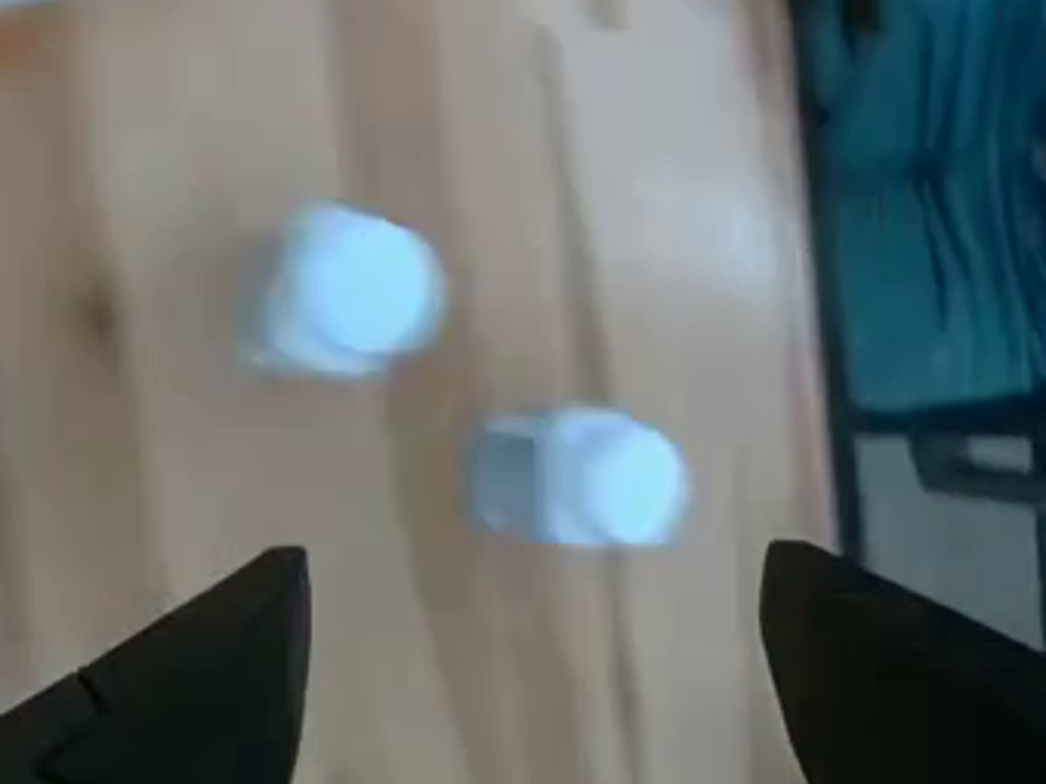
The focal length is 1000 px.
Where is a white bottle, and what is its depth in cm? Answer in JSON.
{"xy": [575, 470], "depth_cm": 33.3}
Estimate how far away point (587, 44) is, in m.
0.419
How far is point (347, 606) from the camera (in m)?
0.375
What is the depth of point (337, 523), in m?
0.373
